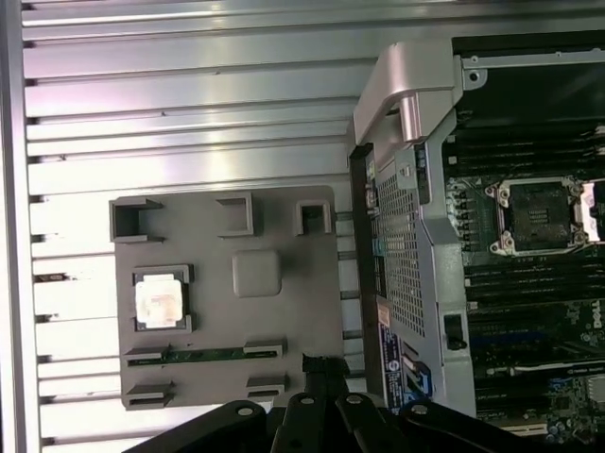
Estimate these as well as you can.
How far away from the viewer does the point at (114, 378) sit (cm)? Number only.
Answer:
36.8
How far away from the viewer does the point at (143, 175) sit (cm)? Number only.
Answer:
37.6
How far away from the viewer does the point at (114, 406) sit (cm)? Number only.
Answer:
36.7
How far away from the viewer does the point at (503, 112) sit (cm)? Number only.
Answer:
32.6
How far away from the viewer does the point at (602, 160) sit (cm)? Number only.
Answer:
35.8
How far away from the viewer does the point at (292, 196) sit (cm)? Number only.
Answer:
37.3
